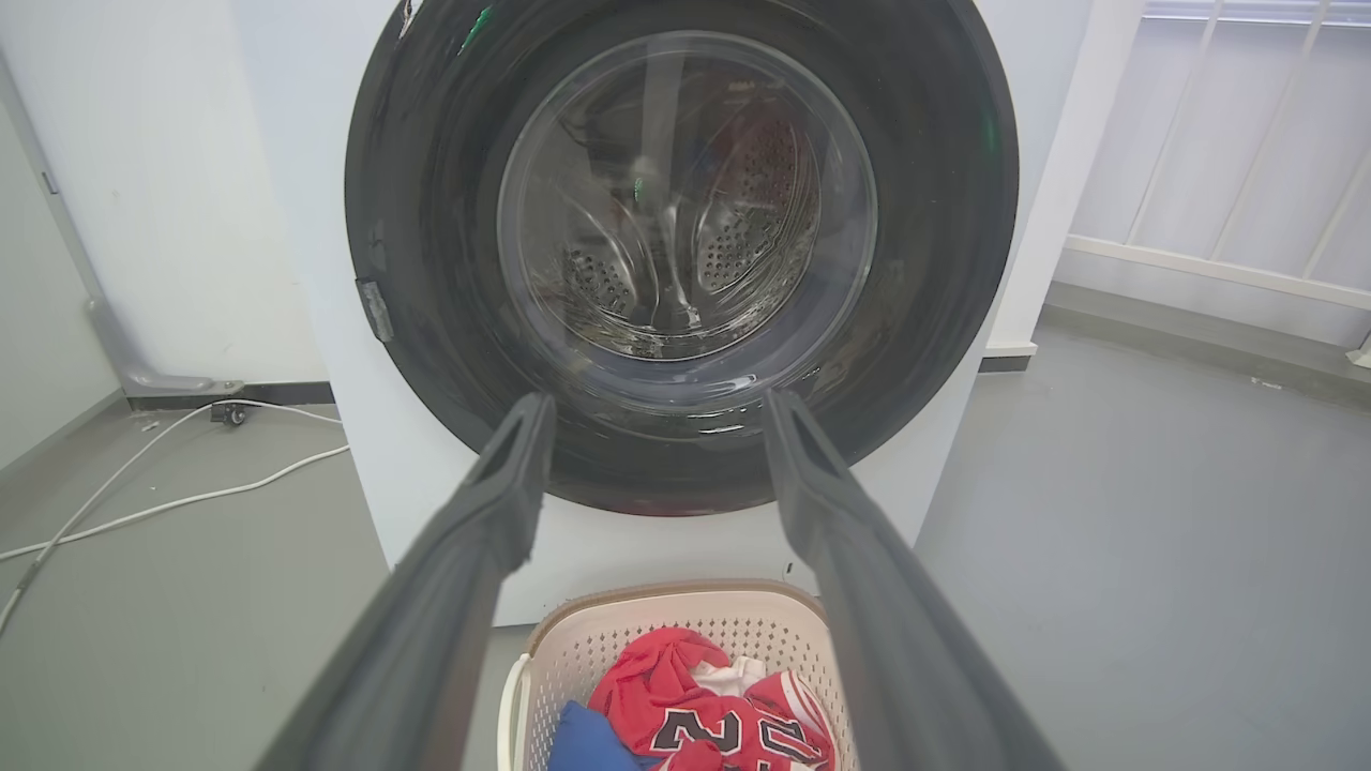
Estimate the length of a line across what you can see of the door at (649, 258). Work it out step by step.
Physical size ≈ 48.9 cm
Edges: (352, 258), (1004, 258)
Size in pixels = 1004 - 352 = 652 px
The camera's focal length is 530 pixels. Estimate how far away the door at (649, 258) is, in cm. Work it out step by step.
Distance = focal length × physical size / size in pixels = 530 × 48.9 / 652 = 39.8 cm
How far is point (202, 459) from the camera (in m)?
0.931
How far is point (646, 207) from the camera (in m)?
0.449
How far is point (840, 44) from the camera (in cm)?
34.3
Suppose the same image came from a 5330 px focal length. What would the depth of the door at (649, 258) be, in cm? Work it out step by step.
Distance = focal length × physical size / size in pixels = 5330 × 48.9 / 652 = 399.8 cm
